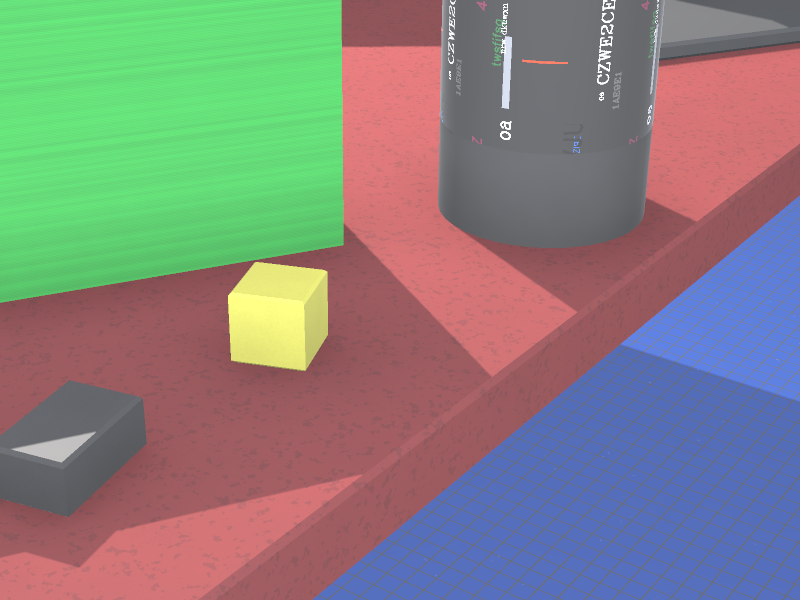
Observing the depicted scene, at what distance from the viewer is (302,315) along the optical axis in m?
0.466

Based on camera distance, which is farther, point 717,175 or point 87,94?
point 717,175

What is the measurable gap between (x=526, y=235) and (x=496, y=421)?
109 mm

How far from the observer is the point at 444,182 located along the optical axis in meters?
0.587

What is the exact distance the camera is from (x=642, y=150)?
22.45 inches

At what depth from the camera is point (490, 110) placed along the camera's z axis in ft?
1.803

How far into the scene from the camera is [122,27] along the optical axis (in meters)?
0.495

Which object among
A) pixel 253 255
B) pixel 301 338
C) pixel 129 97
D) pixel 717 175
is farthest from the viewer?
pixel 717 175

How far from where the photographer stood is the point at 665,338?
1828mm

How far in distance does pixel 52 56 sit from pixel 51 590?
0.201 m

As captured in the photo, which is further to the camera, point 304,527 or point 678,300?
point 678,300

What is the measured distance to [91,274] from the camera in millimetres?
530

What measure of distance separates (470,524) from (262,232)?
37.67 inches

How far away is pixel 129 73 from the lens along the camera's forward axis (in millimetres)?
503

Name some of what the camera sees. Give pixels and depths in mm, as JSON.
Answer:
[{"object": "block", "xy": [70, 447], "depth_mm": 400}]

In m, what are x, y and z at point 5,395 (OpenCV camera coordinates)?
(-0.129, 0.031, 0.461)

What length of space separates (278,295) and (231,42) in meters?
0.104

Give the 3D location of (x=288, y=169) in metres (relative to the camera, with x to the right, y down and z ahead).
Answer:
(-0.043, -0.050, 0.544)
